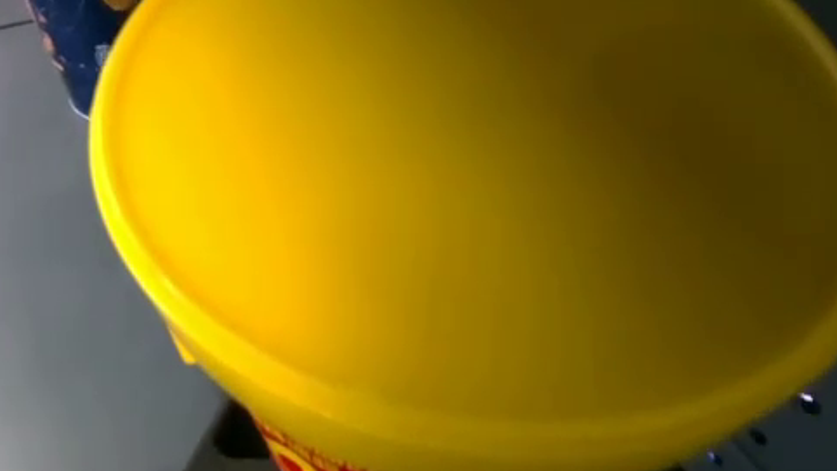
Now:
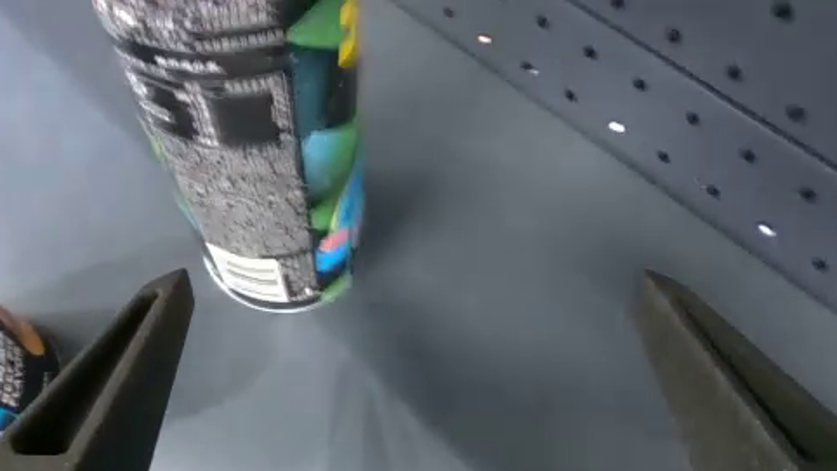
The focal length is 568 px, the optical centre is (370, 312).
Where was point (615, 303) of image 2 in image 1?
out of view
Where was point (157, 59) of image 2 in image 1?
moved
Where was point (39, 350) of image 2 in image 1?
out of view
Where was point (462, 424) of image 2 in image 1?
out of view
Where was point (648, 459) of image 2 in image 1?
out of view
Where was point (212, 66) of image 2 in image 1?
moved
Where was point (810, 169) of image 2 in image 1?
out of view
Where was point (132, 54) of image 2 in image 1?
moved
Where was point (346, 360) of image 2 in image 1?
out of view
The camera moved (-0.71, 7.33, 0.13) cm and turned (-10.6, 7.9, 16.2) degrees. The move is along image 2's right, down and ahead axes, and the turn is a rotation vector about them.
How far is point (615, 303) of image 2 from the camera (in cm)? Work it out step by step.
Same point in image 1: out of view, so can't triangulate
Depth by eye ≈ 22.1 cm
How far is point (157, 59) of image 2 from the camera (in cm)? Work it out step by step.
Same point in image 1: it moved, so can't triangulate
Depth by eye ≈ 11.1 cm
